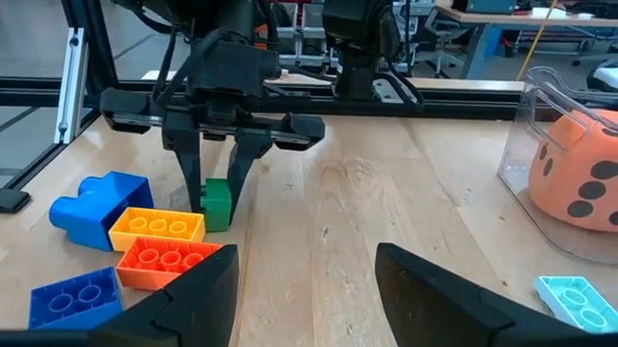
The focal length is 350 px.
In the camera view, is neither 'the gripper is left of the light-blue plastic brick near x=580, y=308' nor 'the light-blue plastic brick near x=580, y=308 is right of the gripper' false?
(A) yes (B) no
A
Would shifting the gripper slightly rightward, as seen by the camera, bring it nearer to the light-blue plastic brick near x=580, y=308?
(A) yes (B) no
A
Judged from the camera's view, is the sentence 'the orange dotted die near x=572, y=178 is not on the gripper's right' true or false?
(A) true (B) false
B
